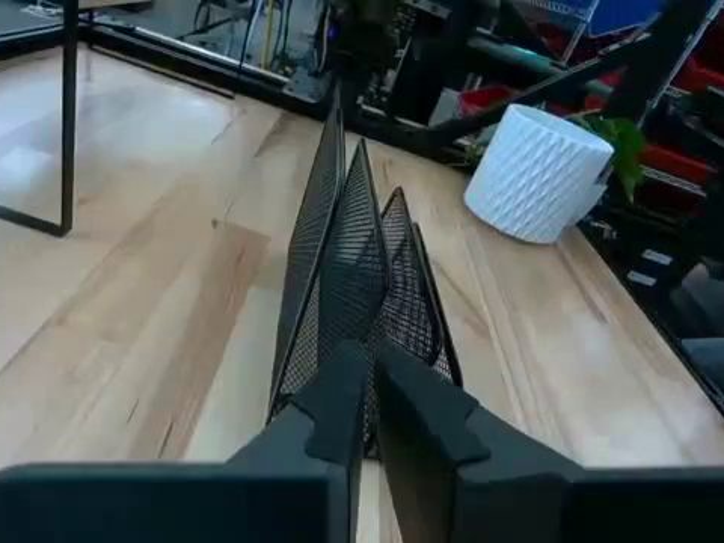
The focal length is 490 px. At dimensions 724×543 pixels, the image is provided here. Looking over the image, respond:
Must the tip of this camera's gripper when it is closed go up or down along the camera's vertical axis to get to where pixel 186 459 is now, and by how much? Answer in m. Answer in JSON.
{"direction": "down", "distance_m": 0.062}

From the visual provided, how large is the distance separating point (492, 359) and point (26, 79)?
49.7 cm

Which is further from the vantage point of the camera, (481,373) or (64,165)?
(481,373)

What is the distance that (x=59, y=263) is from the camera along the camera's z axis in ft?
0.884

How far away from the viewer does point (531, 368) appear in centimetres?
38.9

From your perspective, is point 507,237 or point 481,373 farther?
point 507,237

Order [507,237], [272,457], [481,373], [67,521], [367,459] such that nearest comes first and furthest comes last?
[67,521]
[272,457]
[367,459]
[481,373]
[507,237]

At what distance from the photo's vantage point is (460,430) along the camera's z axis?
0.219 ft

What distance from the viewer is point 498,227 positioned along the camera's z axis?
606 mm

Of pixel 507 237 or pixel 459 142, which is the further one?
pixel 459 142

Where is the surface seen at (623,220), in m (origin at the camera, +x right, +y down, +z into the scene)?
(0.457, -0.088, 0.891)

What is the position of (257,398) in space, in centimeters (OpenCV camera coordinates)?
(-5.4, 6.5, 24.4)

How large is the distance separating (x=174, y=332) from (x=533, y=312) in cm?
33.3

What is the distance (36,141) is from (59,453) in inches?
11.11

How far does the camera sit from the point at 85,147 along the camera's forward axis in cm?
38.3

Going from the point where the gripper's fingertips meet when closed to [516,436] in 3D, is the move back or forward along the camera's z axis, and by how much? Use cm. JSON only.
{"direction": "back", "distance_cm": 4.4}

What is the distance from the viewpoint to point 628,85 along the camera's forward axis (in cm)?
69.8

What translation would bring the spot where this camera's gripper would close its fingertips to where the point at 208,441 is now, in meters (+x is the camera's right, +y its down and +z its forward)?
(-0.071, 0.057, 0.105)

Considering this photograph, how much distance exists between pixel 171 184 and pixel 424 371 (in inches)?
13.52

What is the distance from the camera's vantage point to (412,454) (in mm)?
75

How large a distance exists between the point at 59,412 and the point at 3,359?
41 mm

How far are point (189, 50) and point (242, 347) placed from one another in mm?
577

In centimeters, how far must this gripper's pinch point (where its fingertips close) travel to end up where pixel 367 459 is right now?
15.1

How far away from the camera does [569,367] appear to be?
1.349ft

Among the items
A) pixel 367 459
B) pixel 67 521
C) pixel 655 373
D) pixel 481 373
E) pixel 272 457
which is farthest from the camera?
pixel 655 373

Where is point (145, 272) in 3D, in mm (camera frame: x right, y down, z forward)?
(-133, 1, 289)

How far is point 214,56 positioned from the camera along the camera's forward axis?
70.3cm
